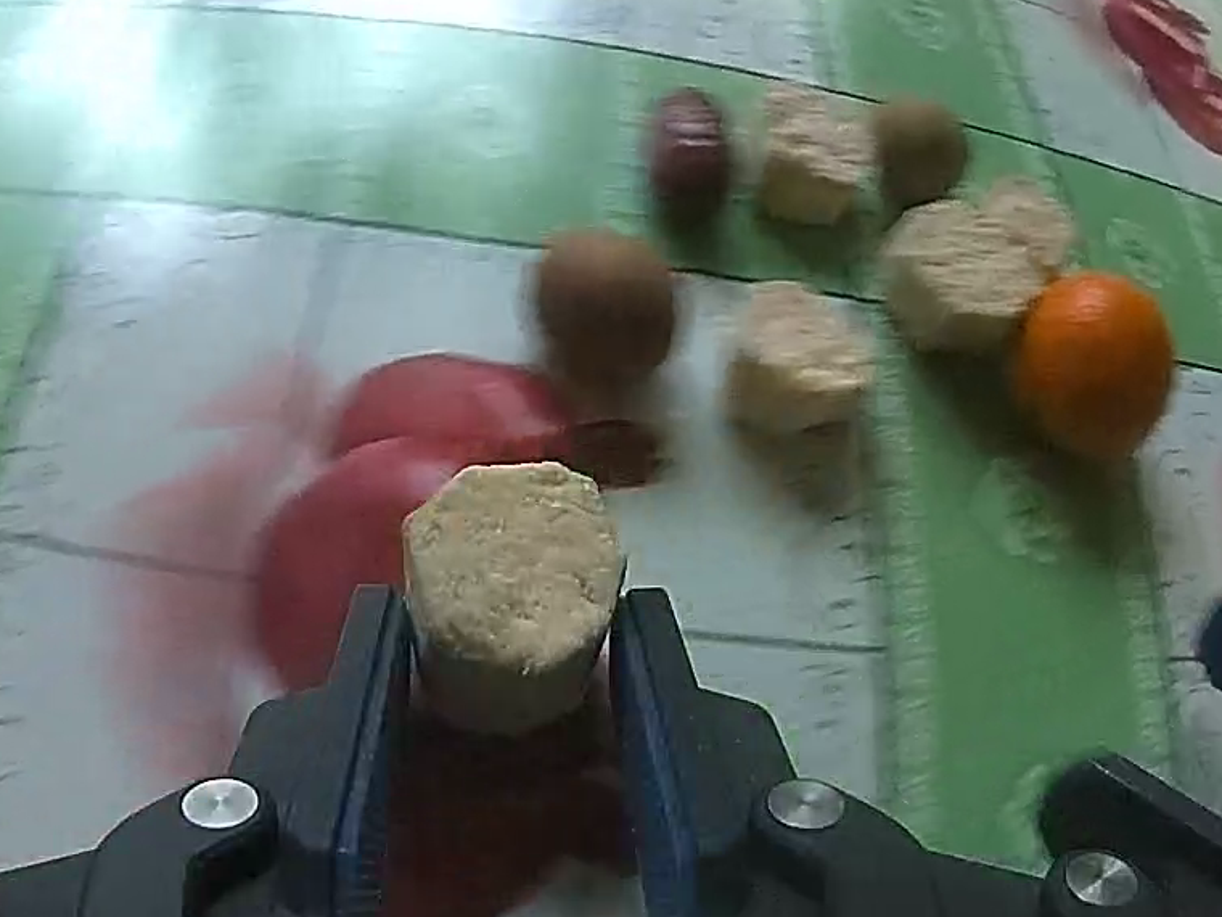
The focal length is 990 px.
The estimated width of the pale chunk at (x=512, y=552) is 2.4 cm.
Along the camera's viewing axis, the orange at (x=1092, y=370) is 14.9 cm out.
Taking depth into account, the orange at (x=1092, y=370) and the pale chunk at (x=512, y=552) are 10.9 cm apart.
